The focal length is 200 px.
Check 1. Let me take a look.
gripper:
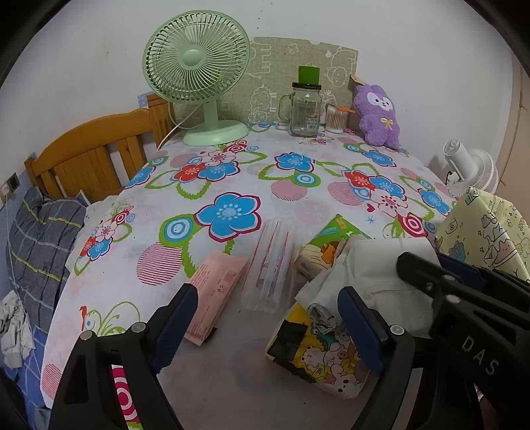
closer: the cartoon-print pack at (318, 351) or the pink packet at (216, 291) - the cartoon-print pack
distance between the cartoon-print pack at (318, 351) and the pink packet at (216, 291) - 9.5 centimetres
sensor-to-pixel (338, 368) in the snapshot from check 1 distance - 10.6 centimetres
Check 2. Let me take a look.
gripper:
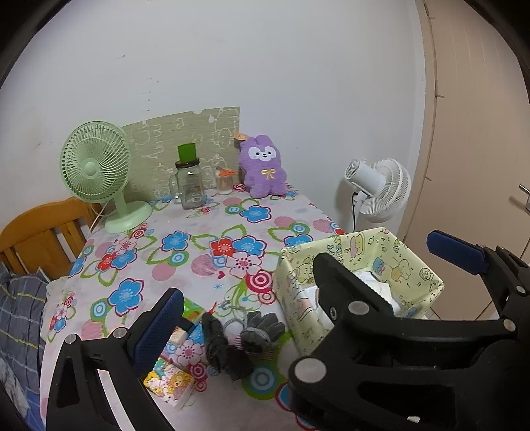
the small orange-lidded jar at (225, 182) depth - 62.4 centimetres
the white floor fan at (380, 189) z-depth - 70.7 centimetres
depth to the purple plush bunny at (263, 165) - 59.6 centimetres
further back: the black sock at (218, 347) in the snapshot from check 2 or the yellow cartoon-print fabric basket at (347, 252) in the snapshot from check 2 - the yellow cartoon-print fabric basket
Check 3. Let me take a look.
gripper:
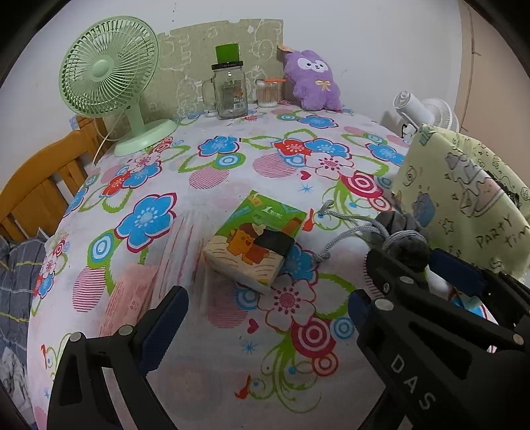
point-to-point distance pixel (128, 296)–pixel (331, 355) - 15.5 centimetres
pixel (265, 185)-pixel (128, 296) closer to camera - pixel (128, 296)
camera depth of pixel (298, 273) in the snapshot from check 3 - 15.1 centimetres
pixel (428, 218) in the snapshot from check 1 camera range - 25.0 centimetres
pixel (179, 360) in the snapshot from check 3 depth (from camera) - 10.8 centimetres
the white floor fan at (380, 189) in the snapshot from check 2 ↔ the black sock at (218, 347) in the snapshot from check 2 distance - 77.8 centimetres
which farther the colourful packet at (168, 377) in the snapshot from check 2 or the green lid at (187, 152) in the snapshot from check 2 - the green lid
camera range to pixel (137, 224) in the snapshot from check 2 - 50.0 centimetres
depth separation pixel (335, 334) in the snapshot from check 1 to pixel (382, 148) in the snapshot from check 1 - 33.5 centimetres
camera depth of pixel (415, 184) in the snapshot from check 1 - 32.5 centimetres
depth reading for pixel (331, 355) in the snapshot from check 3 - 10.8 centimetres
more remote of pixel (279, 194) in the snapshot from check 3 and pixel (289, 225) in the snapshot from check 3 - pixel (279, 194) in the snapshot from check 3
